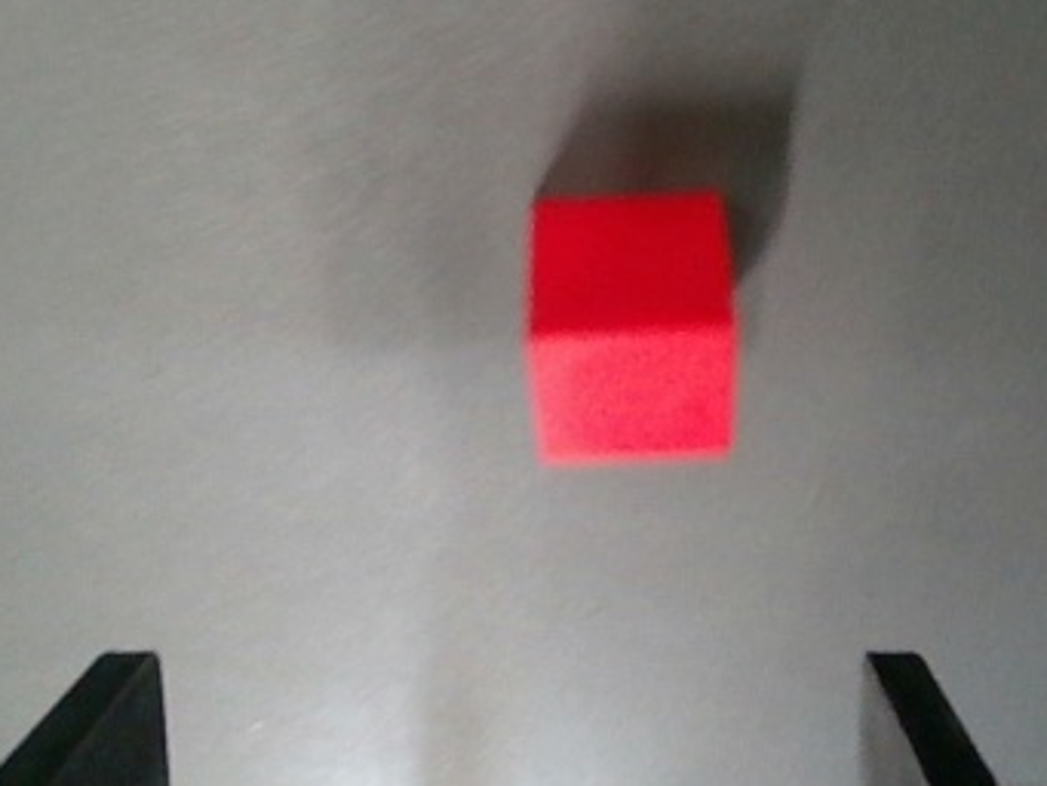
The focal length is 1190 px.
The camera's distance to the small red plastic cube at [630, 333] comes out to 8 inches.
